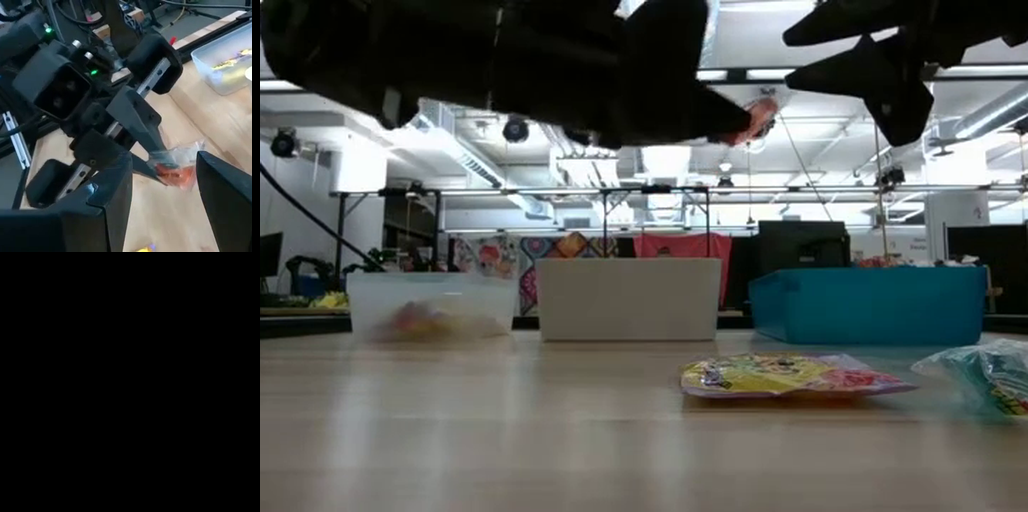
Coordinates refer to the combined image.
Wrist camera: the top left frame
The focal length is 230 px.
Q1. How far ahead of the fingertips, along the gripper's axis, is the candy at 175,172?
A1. Approximately 0.024 m.

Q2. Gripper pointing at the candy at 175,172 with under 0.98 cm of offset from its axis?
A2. No.

